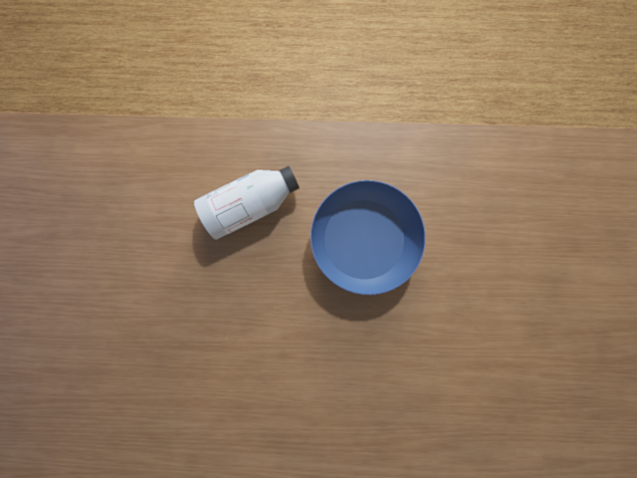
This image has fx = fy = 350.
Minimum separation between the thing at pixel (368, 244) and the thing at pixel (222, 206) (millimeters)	33
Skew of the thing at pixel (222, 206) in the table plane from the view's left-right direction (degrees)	27
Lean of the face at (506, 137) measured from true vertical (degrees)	90
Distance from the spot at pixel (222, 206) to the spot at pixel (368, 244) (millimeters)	179
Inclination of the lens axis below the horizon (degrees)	84
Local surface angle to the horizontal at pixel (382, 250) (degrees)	0
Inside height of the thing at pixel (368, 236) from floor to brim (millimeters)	33
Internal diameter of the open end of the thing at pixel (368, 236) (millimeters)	129
